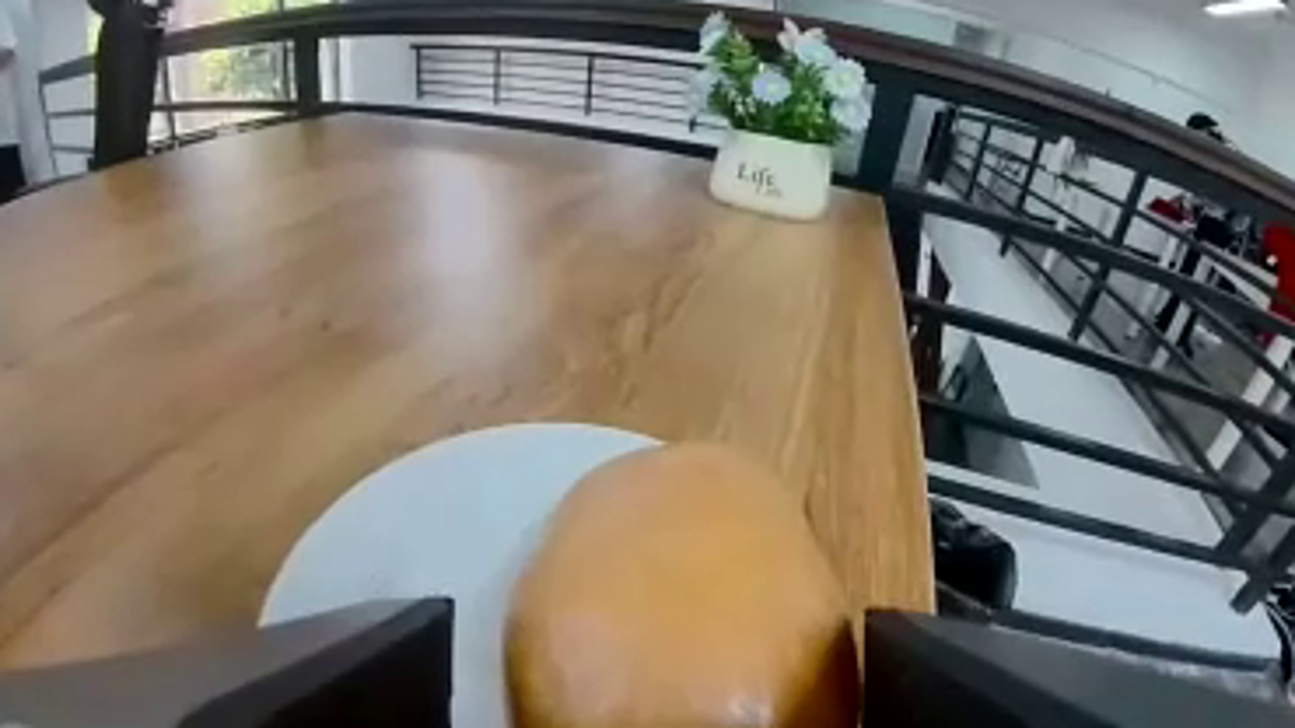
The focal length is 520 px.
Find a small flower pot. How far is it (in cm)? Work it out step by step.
Location: (775, 176)
Opposite edges: (716, 166), (826, 185)
Apparent size = √((826 - 716)² + (185 - 166)²) = 112 px
Physical size ≈ 11.2 cm
Depth = focal length × physical size / apparent size = 520 × 11.2 / 112 = 52.0 cm
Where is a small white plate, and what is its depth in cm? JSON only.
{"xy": [449, 519], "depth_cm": 15.3}
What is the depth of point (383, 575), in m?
0.133
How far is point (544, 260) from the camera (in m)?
0.352
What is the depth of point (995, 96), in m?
0.643
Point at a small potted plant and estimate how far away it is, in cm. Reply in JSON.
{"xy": [792, 103], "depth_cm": 44.2}
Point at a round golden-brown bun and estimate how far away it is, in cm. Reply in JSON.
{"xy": [684, 656], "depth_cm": 7.1}
